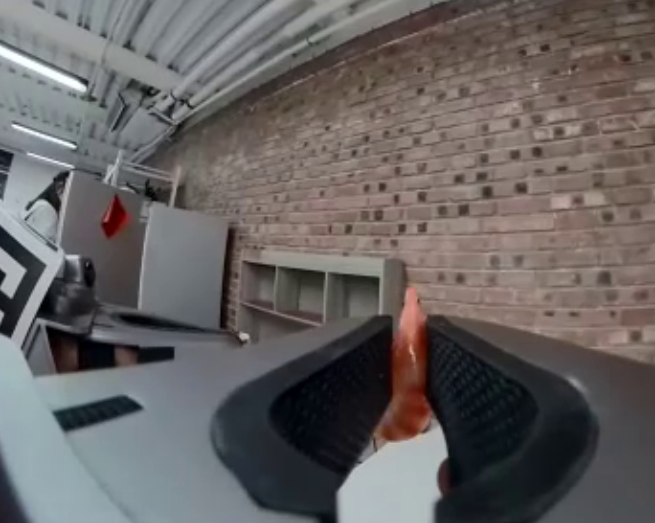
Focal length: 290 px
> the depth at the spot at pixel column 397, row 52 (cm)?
108.1 cm.
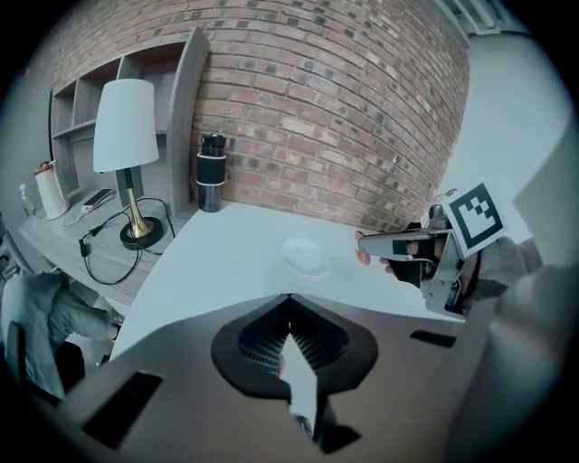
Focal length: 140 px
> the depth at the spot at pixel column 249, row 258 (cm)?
33.1 cm.
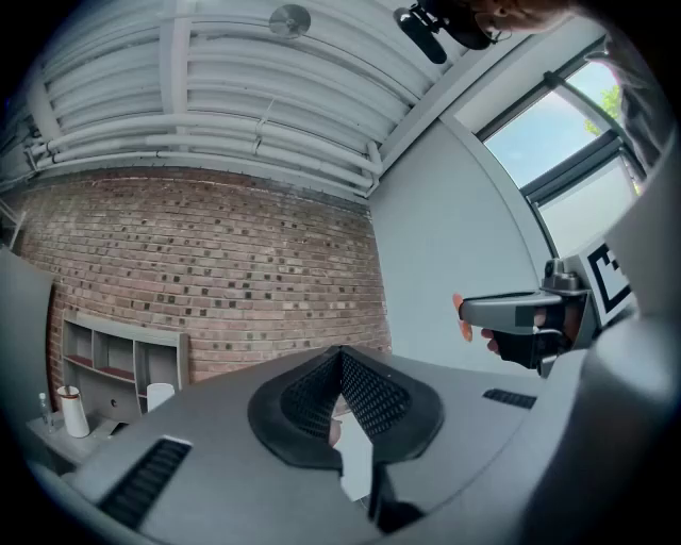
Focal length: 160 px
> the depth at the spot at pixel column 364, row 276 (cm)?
131.3 cm.
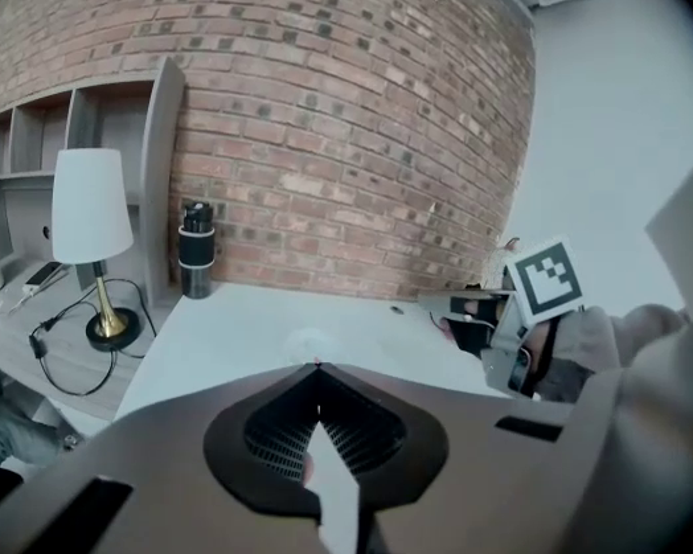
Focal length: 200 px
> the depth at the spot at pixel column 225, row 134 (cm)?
38.5 cm.
